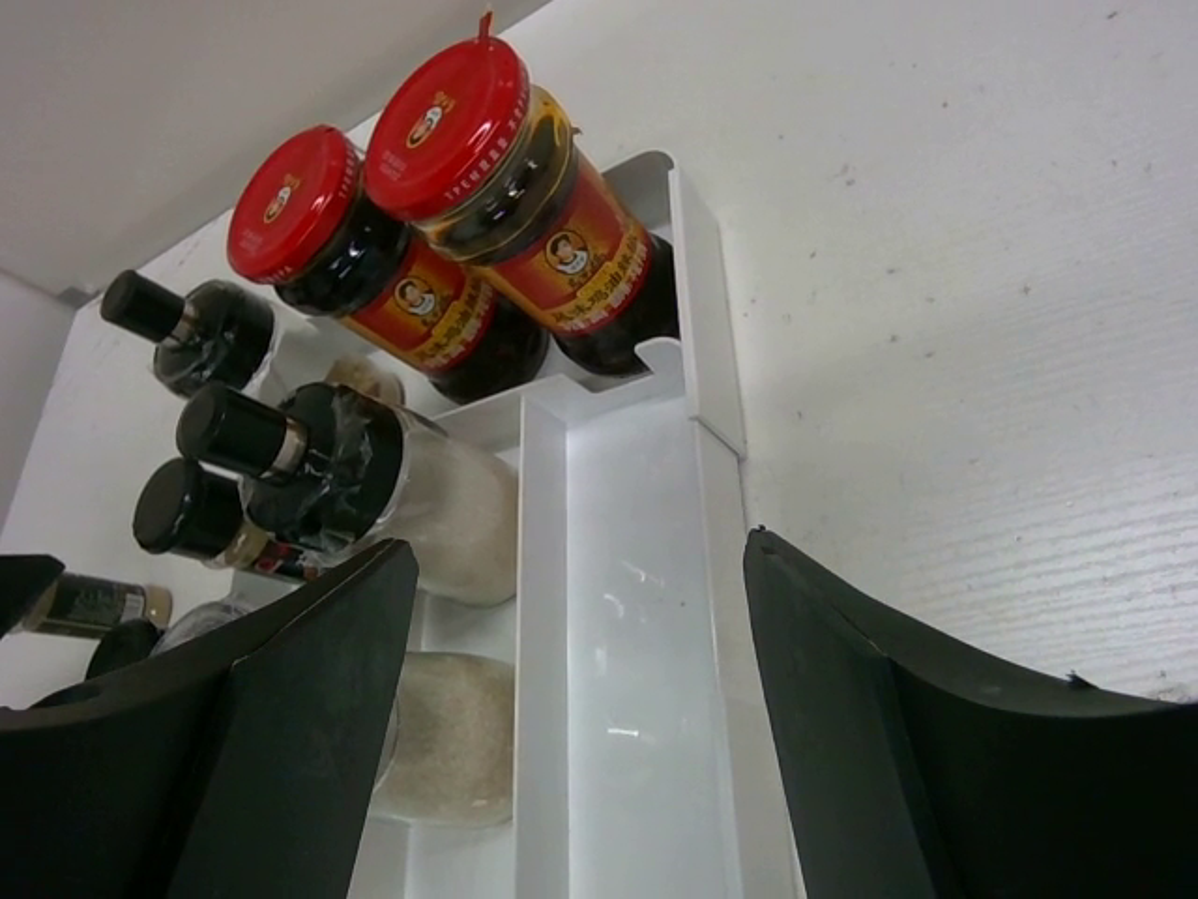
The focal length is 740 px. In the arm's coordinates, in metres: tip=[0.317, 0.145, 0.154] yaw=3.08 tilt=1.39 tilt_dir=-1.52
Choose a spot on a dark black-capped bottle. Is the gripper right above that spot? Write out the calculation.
Dark black-capped bottle: at (189, 514)
Spot straight below the gripper: (800, 664)
Error right in the picture: about -0.199 m
Error up in the picture: about 0.063 m
Picture right, in the arm's axes = (cos(yaw), sin(yaw)) = (cos(3.08), sin(3.08)) = (-0.998, 0.062)
Picture up, in the arm's axes = (-sin(yaw), cos(yaw)) = (-0.062, -0.998)
Move = error right * picture right + error up * picture up = -0.199 * (-0.998, 0.062) + 0.063 * (-0.062, -0.998) = (0.195, -0.075) m
Goal = tip + move = (0.317, 0.145) + (0.195, -0.075) = (0.512, 0.070) m
Distance to move = sqrt(0.195^2 + (-0.075)^2) = 0.209 m
Lined up (within 0.02 m)? 0.209 >= 0.02, so no
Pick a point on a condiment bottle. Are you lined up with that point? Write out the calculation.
Condiment bottle: at (476, 160)
Spot straight below the gripper: (800, 664)
Error right in the picture: about -0.033 m
Error up in the picture: about 0.128 m
Picture right, in the arm's axes = (cos(yaw), sin(yaw)) = (cos(3.08), sin(3.08)) = (-0.998, 0.062)
Picture up, in the arm's axes = (-sin(yaw), cos(yaw)) = (-0.062, -0.998)
Move = error right * picture right + error up * picture up = -0.033 * (-0.998, 0.062) + 0.128 * (-0.062, -0.998) = (0.025, -0.130) m
Goal = tip + move = (0.317, 0.145) + (0.025, -0.130) = (0.342, 0.015) m
Distance to move = sqrt(0.025^2 + (-0.130)^2) = 0.132 m
Lined up (within 0.02 m)? 0.132 >= 0.02, so no
